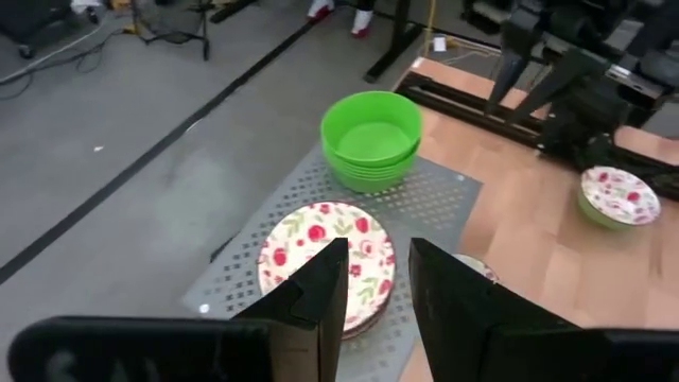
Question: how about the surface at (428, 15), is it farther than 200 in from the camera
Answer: No

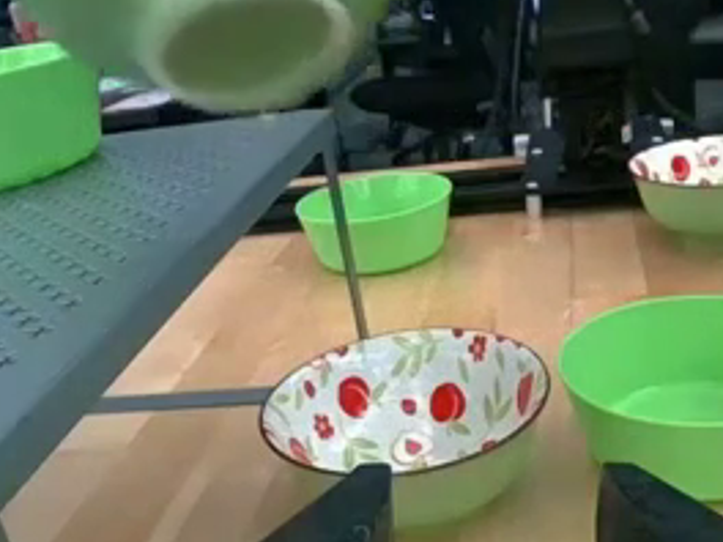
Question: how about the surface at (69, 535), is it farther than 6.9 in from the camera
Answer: Yes

